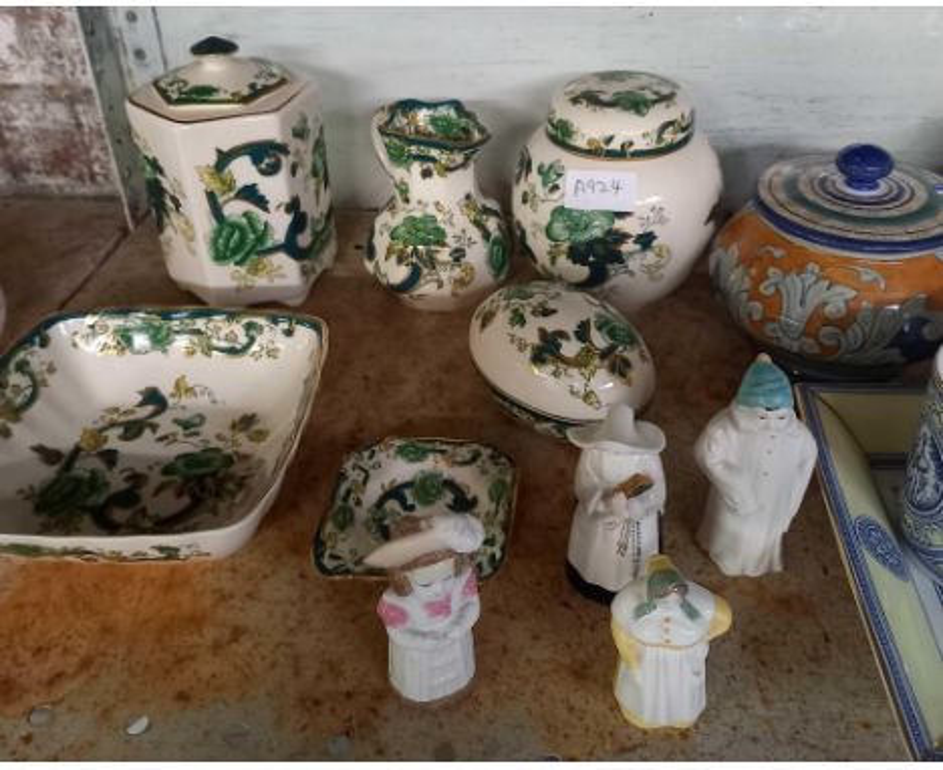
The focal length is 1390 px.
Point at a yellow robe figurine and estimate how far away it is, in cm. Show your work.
Position in the image: (663, 646)
Edges: (657, 726), (669, 559)
Apparent size = √((669 − 657)² + (726 − 559)²) = 167 px
Actual size ≈ 6.9 cm
Distance = focal length × actual size ÷ apparent size = 1390 × 6.9 ÷ 167 = 57.4 cm
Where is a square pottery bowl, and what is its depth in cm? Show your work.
Position in the image: (416, 492)
Edges: (321, 521), (516, 476)
Apparent size = √((516 − 321)² + (521 − 476)²) = 200 px
Actual size ≈ 10.3 cm
Distance = focal length × actual size ÷ apparent size = 1390 × 10.3 ÷ 200 = 71.6 cm
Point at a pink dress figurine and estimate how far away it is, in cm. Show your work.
Position in the image: (430, 603)
Edges: (428, 702), (436, 515)
Apparent size = √((436 − 428)² + (702 − 515)²) = 187 px
Actual size ≈ 7.9 cm
Distance = focal length × actual size ÷ apparent size = 1390 × 7.9 ÷ 187 = 58.7 cm
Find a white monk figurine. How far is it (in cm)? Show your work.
Position in the image: (754, 472)
Edges: (740, 573), (768, 357)
Apparent size = √((768 − 740)² + (573 − 357)²) = 218 px
Actual size ≈ 9.8 cm
Distance = focal length × actual size ÷ apparent size = 1390 × 9.8 ÷ 218 = 62.5 cm
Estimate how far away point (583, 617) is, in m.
0.65
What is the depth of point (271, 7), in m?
0.86
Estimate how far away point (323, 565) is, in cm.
67.2
